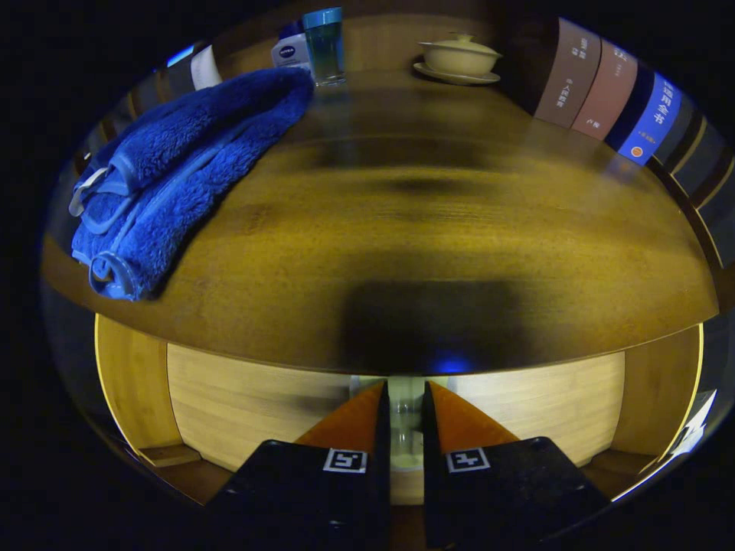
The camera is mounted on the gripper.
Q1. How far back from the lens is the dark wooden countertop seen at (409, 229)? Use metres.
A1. ~0.082m

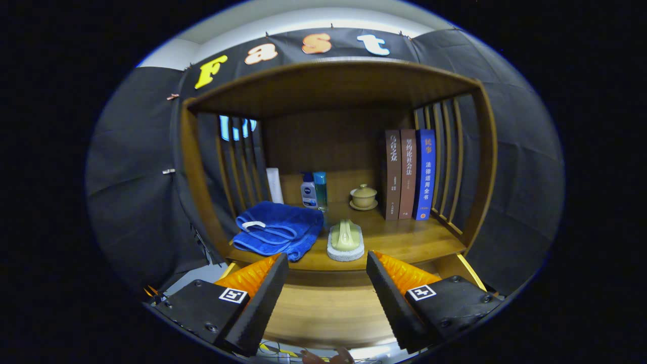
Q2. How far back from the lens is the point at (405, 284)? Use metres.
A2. ~0.080m

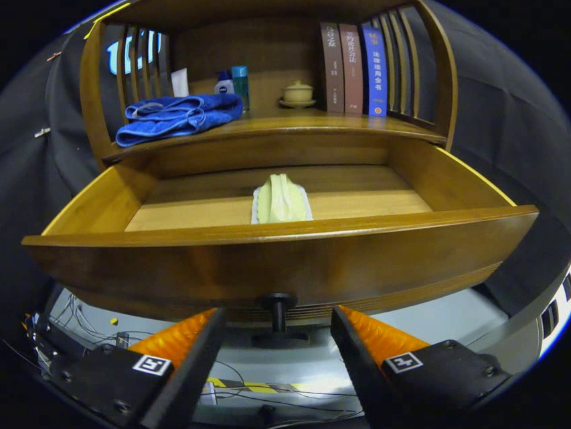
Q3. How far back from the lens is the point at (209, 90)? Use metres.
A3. ~0.478m

